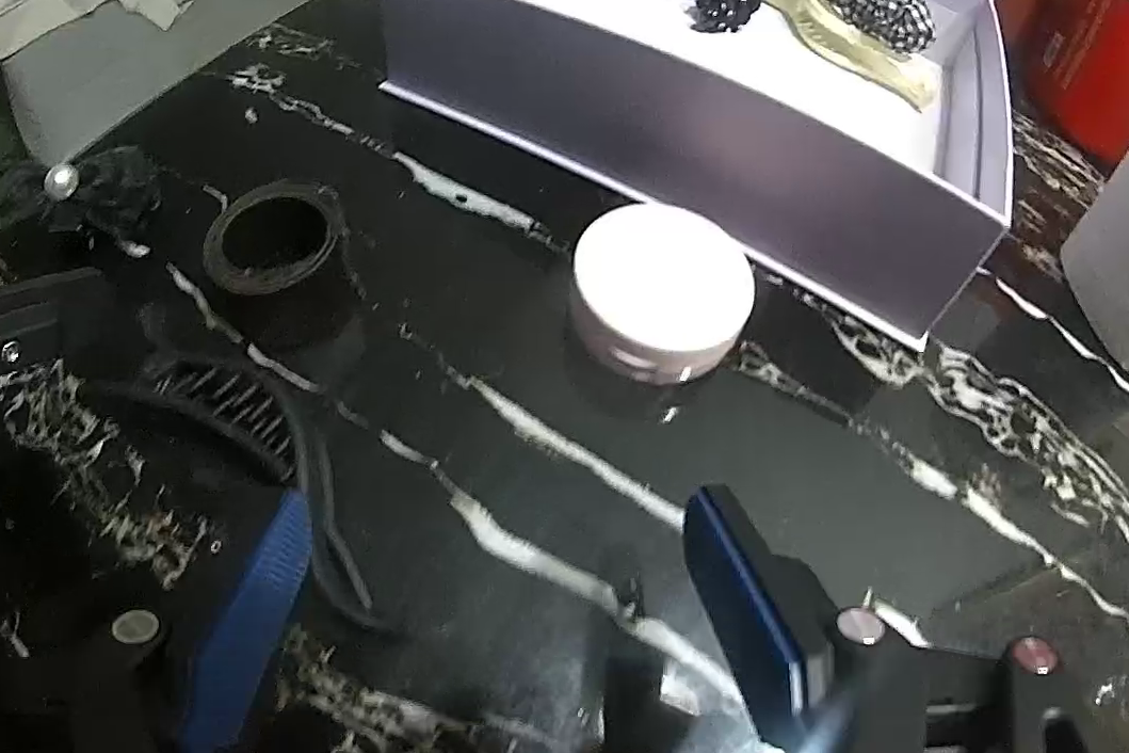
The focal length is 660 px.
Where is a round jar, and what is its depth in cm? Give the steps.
Position in the image: (661, 291)
Edges: (572, 257), (742, 330)
Apparent size = √((742 - 572)² + (330 - 257)²) = 185 px
Real size ≈ 4.8 cm
Depth = focal length × real size / apparent size = 660 × 4.8 / 185 = 17.1 cm
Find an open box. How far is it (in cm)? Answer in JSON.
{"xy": [672, 137], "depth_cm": 19.0}
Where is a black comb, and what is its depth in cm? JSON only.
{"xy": [245, 403], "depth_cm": 14.9}
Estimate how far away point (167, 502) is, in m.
0.152
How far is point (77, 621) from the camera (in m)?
0.130
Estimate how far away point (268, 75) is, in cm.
26.3
